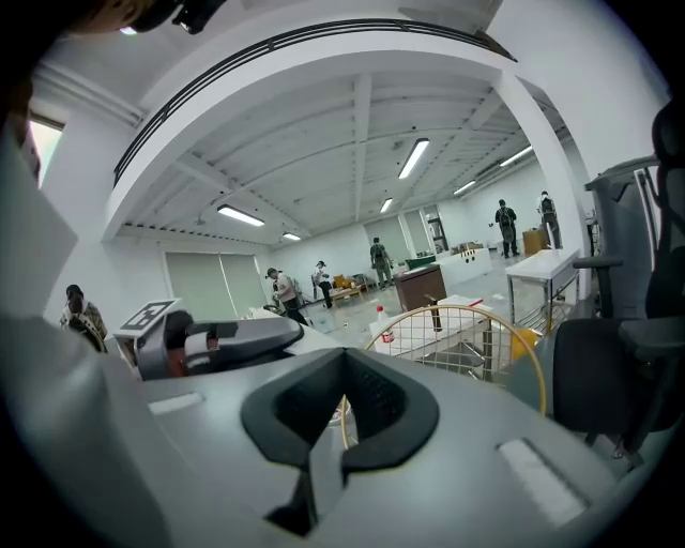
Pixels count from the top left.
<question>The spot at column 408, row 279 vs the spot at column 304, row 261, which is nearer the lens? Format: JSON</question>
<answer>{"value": "spot at column 408, row 279"}</answer>
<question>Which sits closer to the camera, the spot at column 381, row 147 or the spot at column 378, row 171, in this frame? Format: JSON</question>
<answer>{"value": "spot at column 381, row 147"}</answer>
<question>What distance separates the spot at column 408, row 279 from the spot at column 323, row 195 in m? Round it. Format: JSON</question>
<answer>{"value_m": 2.5}</answer>
